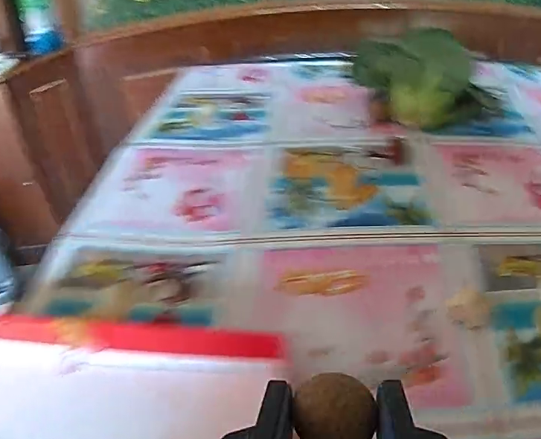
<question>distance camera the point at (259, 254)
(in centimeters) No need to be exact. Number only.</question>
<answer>32</answer>
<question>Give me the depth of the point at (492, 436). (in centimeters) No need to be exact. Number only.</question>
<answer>19</answer>
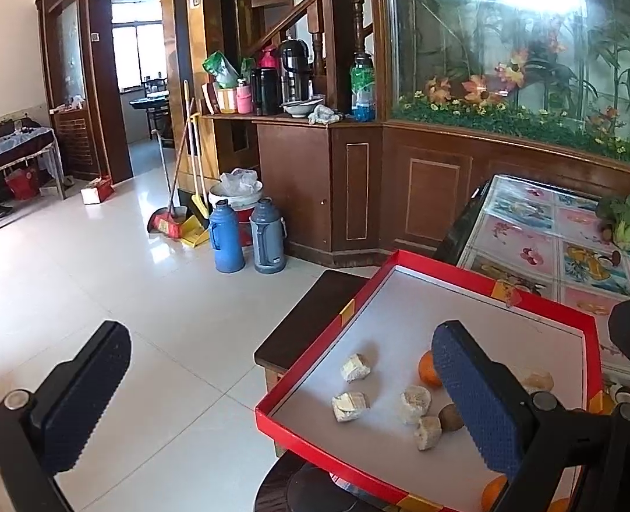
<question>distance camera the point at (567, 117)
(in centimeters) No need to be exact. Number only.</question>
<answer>113</answer>
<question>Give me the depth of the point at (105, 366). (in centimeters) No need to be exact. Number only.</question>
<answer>8</answer>
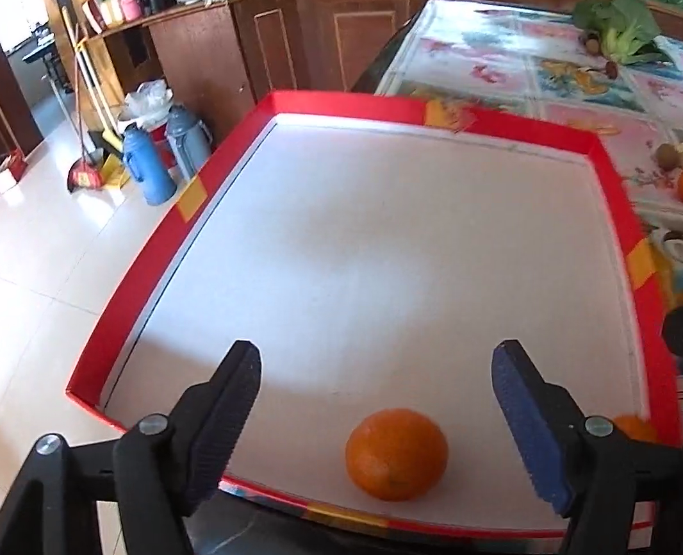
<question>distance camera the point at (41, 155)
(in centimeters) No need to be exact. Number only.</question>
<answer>231</answer>
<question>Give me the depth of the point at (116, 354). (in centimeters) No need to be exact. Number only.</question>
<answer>17</answer>
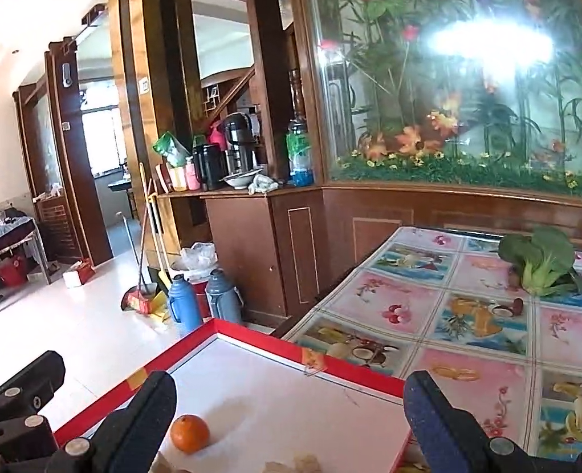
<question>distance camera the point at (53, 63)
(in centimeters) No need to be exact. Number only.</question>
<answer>267</answer>
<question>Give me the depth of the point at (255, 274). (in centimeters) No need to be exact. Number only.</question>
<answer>176</answer>
